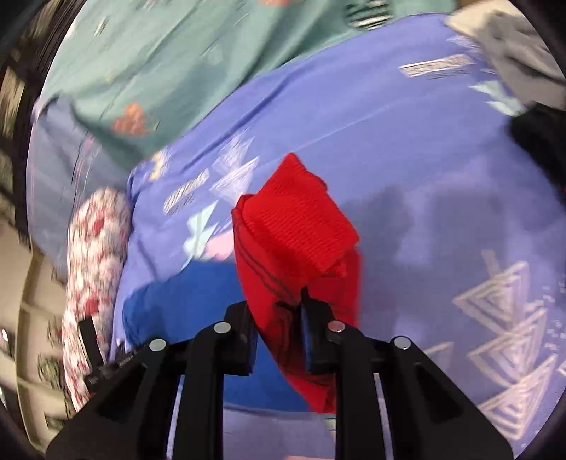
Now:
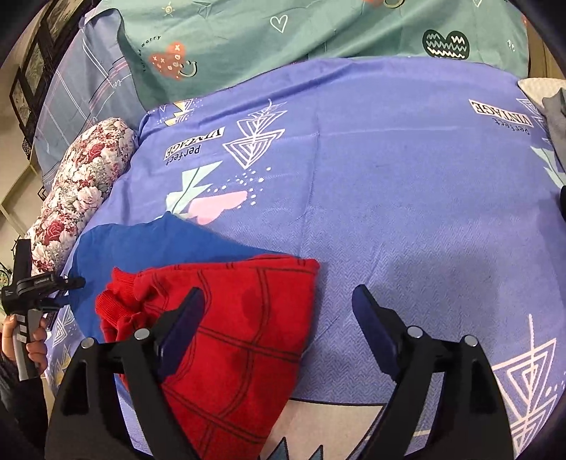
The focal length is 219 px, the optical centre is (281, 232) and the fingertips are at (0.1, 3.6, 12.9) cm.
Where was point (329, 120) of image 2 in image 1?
[291, 135]
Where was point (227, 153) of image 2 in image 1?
[219, 192]
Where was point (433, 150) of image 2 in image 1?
[384, 129]
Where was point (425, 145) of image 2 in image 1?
[377, 128]
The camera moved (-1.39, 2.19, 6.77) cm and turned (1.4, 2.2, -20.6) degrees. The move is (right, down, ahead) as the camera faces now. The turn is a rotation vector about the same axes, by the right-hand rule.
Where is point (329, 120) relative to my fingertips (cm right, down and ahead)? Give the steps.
Same point in image 1: (291, 135)
Lens distortion: too large to triangulate
Depth ≈ 27.9 cm
Right of the camera ≈ 6.9 cm
Down from the camera ≈ -16.0 cm
Offset = (right, down, depth) - fingertips = (6.9, -16.0, 27.9) - (0.1, 3.6, 12.9) = (6.8, -19.6, 15.0) cm
If I closed now, would that point be between the fingertips? no
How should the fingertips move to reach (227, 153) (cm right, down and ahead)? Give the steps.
Same point in image 1: (219, 192)
Lens distortion: too large to triangulate
Depth ≈ 32.7 cm
Right of the camera ≈ -8.5 cm
Down from the camera ≈ -12.5 cm
Offset = (right, down, depth) - fingertips = (-8.5, -12.5, 32.7) - (0.1, 3.6, 12.9) = (-8.6, -16.1, 19.8) cm
If I closed now, would that point be between the fingertips? no
